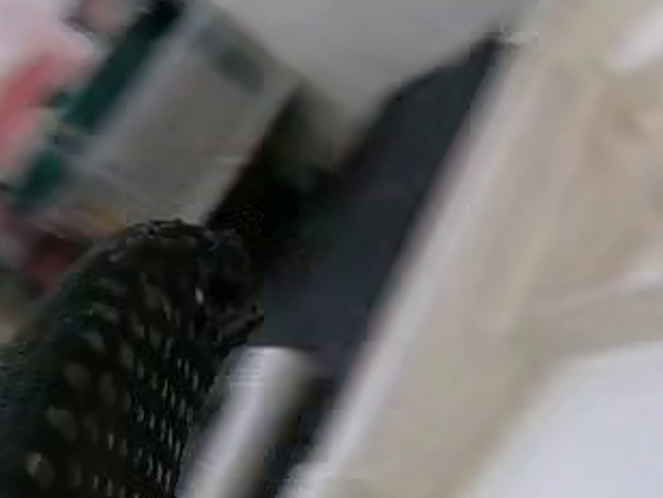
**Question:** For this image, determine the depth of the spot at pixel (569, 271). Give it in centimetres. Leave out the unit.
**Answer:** 42.2

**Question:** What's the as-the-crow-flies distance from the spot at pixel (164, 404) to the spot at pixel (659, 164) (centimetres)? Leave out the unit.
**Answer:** 38.0

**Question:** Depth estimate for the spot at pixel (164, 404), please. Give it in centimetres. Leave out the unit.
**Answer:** 7.9

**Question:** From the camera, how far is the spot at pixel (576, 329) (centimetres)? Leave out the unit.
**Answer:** 38.7

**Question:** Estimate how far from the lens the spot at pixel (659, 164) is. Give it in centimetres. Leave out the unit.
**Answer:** 41.1

